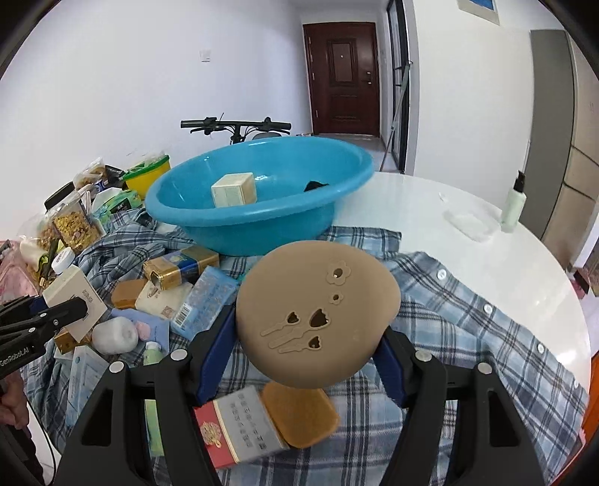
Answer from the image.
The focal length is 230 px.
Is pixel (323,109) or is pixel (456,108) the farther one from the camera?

pixel (323,109)

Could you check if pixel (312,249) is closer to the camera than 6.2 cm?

no

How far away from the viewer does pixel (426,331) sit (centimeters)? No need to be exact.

18 cm

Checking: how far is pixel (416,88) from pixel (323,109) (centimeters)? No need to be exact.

285 cm

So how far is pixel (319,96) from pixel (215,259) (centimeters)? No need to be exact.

411 cm

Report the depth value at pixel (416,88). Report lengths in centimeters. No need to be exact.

106 cm

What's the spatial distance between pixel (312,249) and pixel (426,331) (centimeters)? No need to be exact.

15 cm

